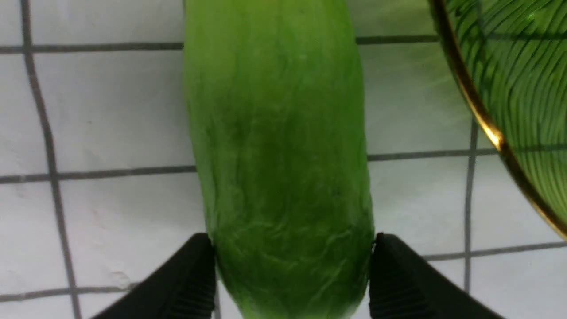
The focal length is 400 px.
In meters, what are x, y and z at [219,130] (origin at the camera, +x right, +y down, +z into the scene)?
(-0.015, -0.008, 0.093)

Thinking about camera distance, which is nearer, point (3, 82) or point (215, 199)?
point (215, 199)

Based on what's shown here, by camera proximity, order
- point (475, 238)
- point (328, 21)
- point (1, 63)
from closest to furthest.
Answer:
point (328, 21)
point (1, 63)
point (475, 238)

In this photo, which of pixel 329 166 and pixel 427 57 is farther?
pixel 427 57

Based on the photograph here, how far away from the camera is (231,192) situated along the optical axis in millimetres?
95

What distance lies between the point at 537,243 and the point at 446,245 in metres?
0.040

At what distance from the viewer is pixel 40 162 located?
129mm

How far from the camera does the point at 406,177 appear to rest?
14.9cm

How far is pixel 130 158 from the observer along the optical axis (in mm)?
133

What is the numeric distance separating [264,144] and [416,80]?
7.8 cm

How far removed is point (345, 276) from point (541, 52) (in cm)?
11.5

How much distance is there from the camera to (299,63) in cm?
8.9

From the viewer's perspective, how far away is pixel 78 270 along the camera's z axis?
0.449 ft

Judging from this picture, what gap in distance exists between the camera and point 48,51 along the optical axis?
0.124 m

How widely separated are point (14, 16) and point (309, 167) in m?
0.103

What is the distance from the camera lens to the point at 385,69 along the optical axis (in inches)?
5.56

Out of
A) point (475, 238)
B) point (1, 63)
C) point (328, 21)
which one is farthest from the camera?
point (475, 238)

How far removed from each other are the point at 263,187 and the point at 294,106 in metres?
0.020

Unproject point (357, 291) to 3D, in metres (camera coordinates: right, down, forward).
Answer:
(0.019, 0.033, 0.103)

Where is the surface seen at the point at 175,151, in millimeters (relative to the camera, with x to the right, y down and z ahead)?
(-37, -4, 135)

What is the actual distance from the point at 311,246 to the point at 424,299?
2.8 cm

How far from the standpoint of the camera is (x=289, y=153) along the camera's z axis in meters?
0.092

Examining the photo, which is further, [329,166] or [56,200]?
[56,200]
